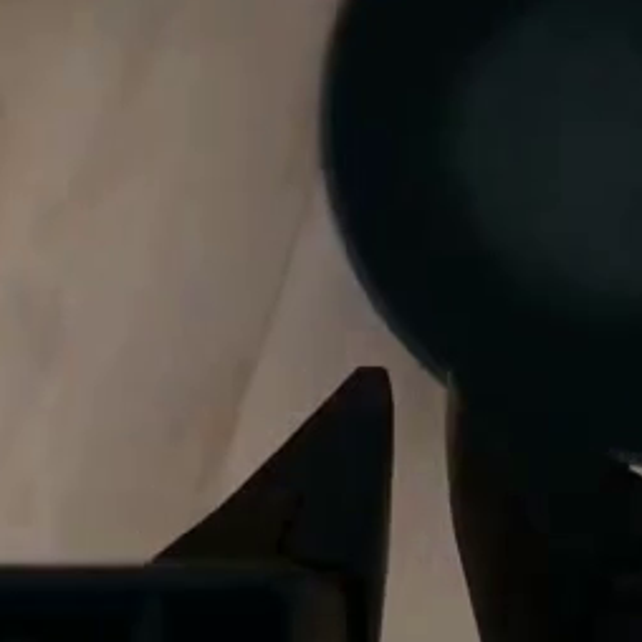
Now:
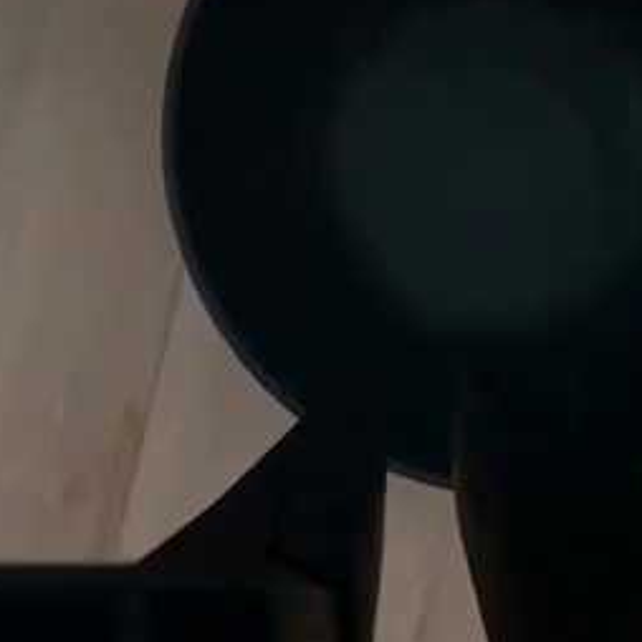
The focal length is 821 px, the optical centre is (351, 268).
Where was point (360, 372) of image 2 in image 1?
[481, 334]
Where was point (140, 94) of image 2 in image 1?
[271, 59]
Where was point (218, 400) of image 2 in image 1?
[324, 358]
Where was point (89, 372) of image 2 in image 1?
[203, 322]
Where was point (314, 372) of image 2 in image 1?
[443, 327]
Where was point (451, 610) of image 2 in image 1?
hidden
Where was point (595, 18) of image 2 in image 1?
out of view
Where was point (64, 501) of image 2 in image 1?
[169, 443]
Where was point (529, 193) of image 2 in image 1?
out of view
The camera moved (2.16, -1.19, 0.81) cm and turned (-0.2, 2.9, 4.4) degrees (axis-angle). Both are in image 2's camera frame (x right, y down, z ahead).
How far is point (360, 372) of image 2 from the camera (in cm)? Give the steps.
In image 1: (481, 334)
Lens distortion: small
Without the rotation = (481, 334) rotated by (0.2, -2.9, -4.4) degrees = (443, 322)
Disparity in x = 443 - 360 = 83 px
Pixels from centre = 443 - 351 = 92 px
Depth = (focal length * move right - pixels from centre * move ahead) / disparity = (821 * 2.16 - 92 * 0.81) / 83 = (1773.36 - 74.52) / 83 = 1698.84 / 83 = 20.5 cm
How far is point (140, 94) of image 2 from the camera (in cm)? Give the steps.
In image 1: (271, 59)
Lens distortion: small
Without the rotation = (271, 59) rotated by (0.2, -2.9, -4.4) degrees = (213, 63)
Disparity in x = 213 - 140 = 73 px
Pixels from centre = 213 - 351 = -138 px
Depth = (focal length * move right - pixels from centre * move ahead) / disparity = (821 * 2.16 - (-138) * 0.81) / 73 = (1773.36 - (-111.78)) / 73 = 1885.14 / 73 = 25.8 cm
